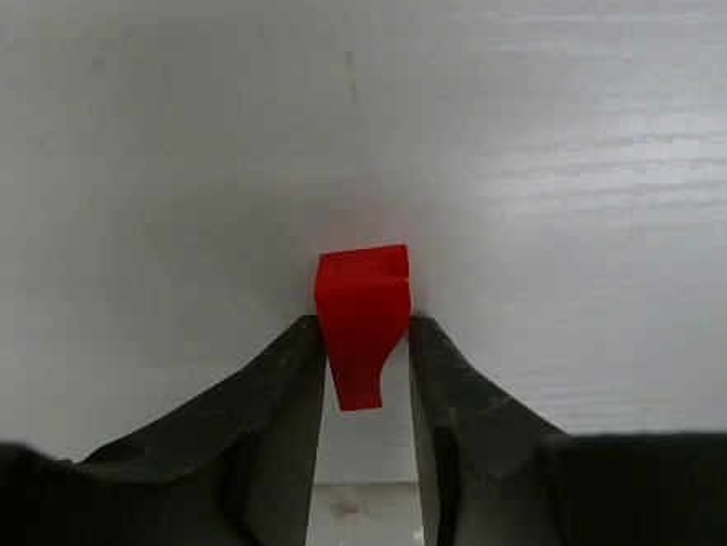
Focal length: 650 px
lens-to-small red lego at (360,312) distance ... 13 cm
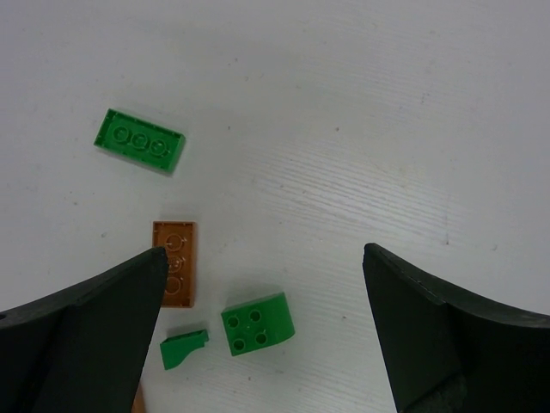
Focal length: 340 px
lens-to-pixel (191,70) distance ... 28 cm
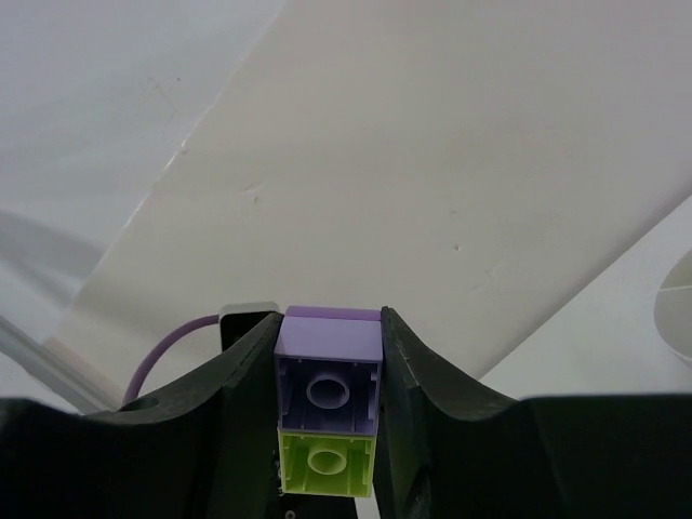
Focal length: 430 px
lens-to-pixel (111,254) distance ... 64 cm
